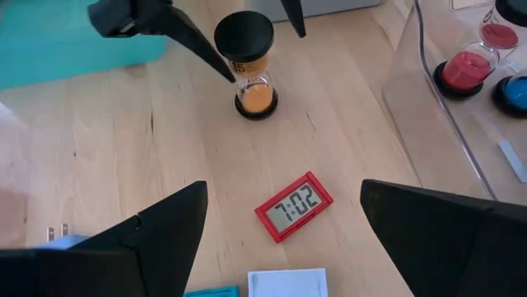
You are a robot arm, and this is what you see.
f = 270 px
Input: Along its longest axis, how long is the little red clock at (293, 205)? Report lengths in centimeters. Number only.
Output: 6.2
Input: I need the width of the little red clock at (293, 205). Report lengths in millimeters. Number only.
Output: 35
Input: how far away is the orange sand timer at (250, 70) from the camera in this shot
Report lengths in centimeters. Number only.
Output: 21.5
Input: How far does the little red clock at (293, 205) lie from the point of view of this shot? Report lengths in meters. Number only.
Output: 0.237
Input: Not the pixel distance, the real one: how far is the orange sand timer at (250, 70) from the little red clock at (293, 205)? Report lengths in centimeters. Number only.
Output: 12.1
